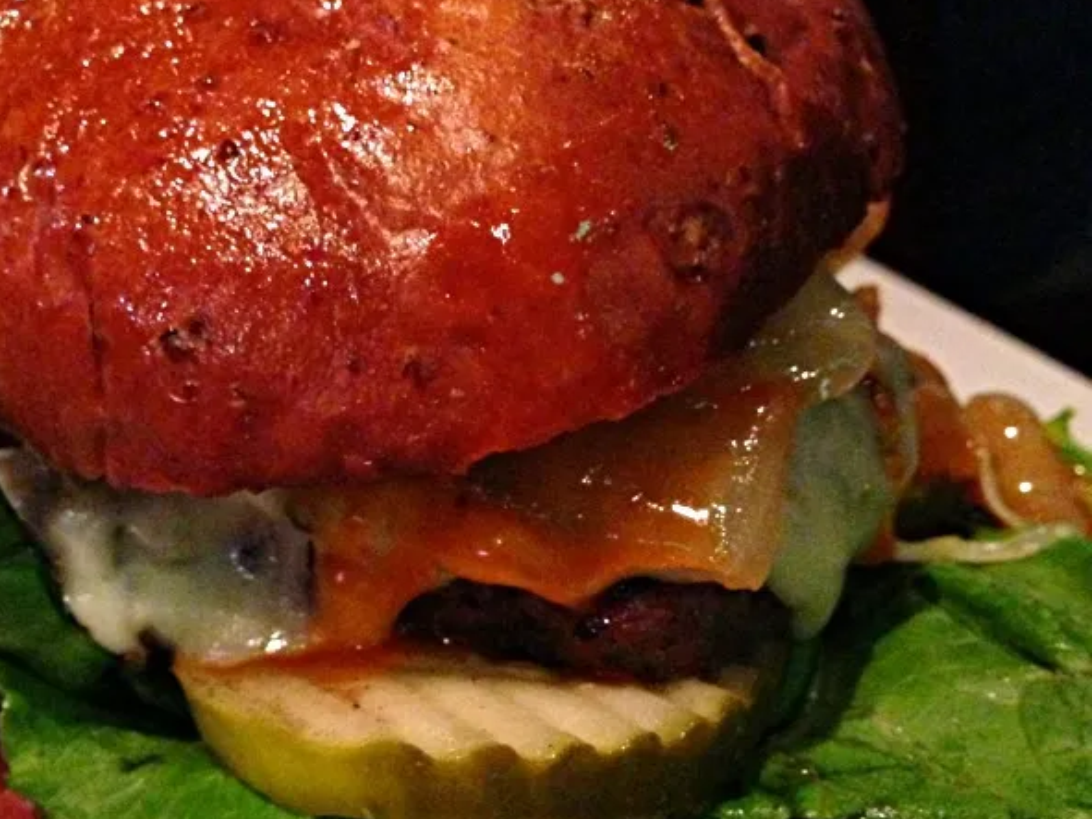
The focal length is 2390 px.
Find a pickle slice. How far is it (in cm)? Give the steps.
Pixel: (473, 745)
Opposite edges: (202, 734), (740, 751)
Size in pixels = √((740 - 202)² + (751 - 734)²) = 538 px
Physical size ≈ 5.6 cm
Distance = focal length × physical size / size in pixels = 2390 × 5.6 / 538 = 24.9 cm
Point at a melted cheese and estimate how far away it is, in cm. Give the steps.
Pixel: (509, 514)
Opposite edges: (65, 596), (878, 448)
Size in pixels = √((878 - 65)² + (596 - 448)²) = 826 px
Physical size ≈ 8.8 cm
Distance = focal length × physical size / size in pixels = 2390 × 8.8 / 826 = 25.5 cm
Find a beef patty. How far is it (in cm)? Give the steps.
Pixel: (603, 625)
Opposite edges: (400, 622), (788, 629)
Size in pixels = √((788 - 400)² + (629 - 622)²) = 388 px
Physical size ≈ 4.1 cm
Distance = focal length × physical size / size in pixels = 2390 × 4.1 / 388 = 25.3 cm
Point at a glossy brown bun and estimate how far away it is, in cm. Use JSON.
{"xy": [361, 154], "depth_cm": 23.1}
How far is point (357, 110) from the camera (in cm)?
23.2
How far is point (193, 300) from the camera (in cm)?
23.2
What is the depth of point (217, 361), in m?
0.23
